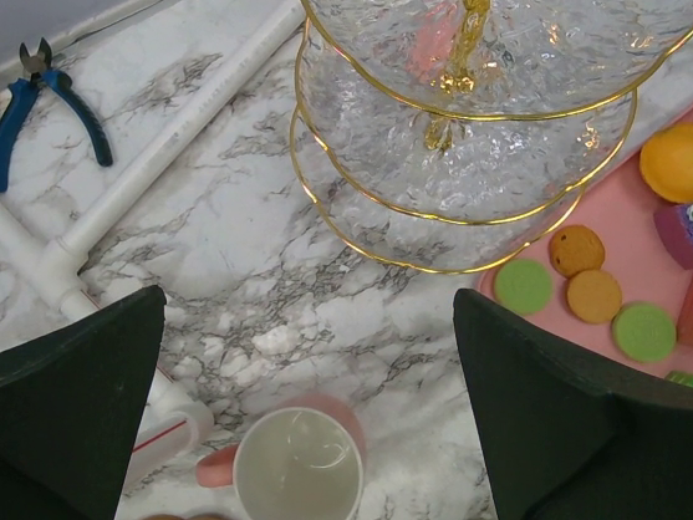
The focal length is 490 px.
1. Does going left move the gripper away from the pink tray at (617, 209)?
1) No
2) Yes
2) Yes
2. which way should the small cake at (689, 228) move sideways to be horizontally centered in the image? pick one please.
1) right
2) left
2) left
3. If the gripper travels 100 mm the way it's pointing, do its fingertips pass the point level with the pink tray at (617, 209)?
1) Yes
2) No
2) No
